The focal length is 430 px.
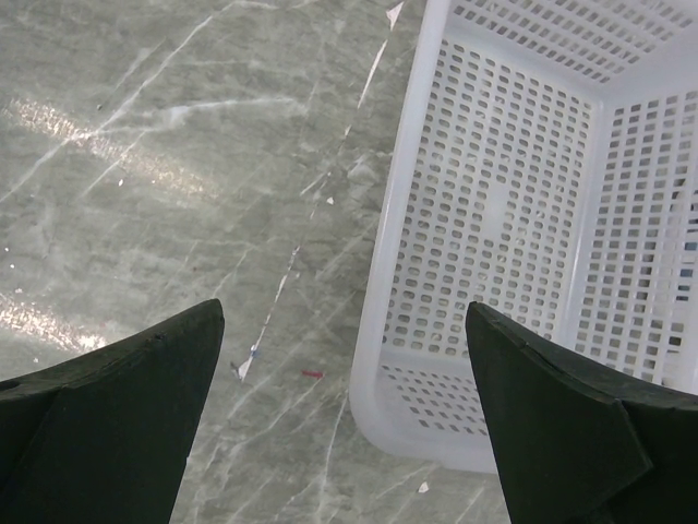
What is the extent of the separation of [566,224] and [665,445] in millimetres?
378

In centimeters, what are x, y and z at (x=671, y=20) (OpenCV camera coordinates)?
(23.7, -18.1, 32.1)

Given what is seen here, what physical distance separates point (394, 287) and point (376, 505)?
173mm

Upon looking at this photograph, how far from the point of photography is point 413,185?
1.140 ft

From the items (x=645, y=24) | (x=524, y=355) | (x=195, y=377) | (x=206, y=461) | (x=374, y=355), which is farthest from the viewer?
(x=645, y=24)

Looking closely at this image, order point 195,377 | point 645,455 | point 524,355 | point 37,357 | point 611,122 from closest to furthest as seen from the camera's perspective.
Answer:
1. point 645,455
2. point 524,355
3. point 195,377
4. point 37,357
5. point 611,122

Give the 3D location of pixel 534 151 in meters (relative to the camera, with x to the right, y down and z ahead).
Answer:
(0.157, -0.096, 0.378)

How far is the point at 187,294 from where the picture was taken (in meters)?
0.294

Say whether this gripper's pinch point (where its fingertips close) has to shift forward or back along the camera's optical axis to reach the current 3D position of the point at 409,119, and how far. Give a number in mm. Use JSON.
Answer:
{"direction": "forward", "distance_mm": 83}

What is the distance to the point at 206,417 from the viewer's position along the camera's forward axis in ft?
0.975

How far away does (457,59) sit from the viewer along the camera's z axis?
1.183ft

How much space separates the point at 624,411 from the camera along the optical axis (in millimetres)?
62

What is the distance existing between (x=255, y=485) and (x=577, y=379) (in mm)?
290

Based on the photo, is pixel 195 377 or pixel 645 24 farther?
pixel 645 24

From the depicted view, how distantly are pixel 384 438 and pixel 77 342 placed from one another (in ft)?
0.668

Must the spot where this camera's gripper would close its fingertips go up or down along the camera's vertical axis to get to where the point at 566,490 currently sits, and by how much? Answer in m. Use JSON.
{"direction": "down", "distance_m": 0.025}

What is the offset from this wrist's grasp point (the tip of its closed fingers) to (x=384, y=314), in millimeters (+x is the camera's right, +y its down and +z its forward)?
(20, 11, 79)

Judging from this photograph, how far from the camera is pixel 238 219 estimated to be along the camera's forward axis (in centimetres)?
30.4

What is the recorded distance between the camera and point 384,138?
0.340m

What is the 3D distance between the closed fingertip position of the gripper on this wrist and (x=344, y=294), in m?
0.180

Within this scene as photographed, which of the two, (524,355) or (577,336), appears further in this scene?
(577,336)

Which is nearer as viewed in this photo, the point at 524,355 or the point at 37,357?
the point at 524,355

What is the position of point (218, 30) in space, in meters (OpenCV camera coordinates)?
(-0.098, -0.162, 0.301)

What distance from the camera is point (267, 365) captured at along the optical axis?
1.019ft

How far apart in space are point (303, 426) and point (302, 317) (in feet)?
0.267

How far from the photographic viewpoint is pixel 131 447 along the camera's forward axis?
0.303 ft

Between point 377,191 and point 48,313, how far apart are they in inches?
9.42
